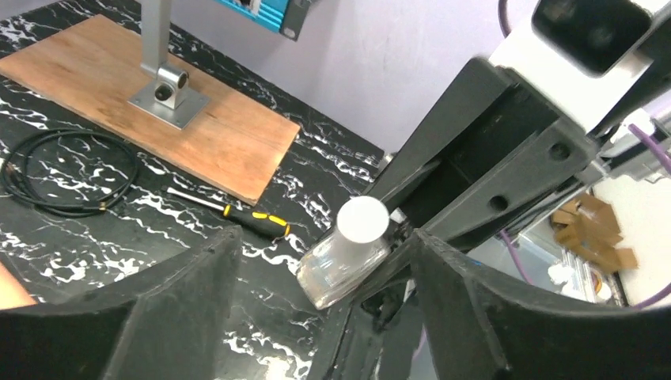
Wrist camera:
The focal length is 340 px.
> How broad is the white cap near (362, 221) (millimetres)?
Best guess: 17 mm.
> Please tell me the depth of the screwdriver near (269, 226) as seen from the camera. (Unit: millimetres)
532 mm.
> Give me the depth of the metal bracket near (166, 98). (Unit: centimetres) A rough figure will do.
I'd estimate 57 cm.
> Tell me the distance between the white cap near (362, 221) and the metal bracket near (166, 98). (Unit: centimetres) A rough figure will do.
Roughly 56 cm in a straight line.
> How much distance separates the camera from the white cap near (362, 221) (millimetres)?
It's roughly 112 mm from the lens.
